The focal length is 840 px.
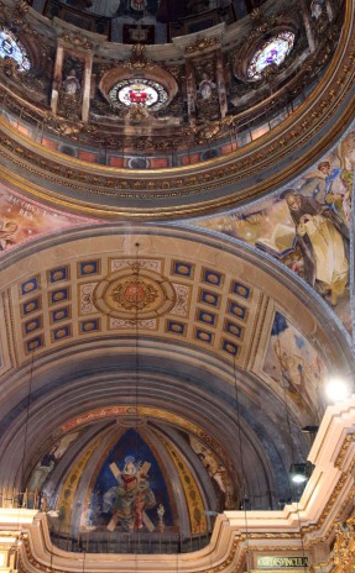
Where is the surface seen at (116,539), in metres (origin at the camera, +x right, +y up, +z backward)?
(-1.58, -6.58, -21.89)

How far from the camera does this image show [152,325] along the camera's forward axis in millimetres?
20038

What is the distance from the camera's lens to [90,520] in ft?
72.3

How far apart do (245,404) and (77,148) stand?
7.30 m

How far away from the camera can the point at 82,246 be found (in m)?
17.5

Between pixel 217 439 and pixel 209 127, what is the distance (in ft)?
24.9

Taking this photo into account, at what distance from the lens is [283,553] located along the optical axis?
18339 millimetres

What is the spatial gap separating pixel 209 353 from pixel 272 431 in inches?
92.3

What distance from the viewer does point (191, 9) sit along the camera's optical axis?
1901 cm

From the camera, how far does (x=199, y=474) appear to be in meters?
22.2

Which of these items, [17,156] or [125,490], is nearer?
[17,156]

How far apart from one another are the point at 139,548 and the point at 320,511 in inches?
247

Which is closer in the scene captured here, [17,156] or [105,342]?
[17,156]

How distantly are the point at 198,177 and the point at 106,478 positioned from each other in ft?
30.9

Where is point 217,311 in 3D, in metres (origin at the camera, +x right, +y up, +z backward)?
(0.89, -0.57, -18.95)

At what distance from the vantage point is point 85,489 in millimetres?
22277

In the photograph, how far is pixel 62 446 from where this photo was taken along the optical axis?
2166cm

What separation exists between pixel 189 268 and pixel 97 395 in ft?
15.0

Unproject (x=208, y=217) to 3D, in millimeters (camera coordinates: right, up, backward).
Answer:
(628, 1401, -17146)

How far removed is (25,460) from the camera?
19.7 m
